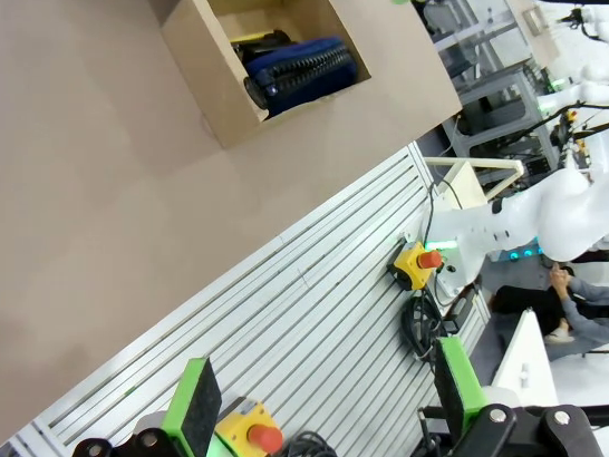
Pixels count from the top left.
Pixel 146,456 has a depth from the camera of 91 mm.
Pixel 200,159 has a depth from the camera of 465 mm.
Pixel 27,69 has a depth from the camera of 339 mm.
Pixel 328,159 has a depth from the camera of 603 mm.
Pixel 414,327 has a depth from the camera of 840 mm.
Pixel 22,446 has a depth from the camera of 369 mm.
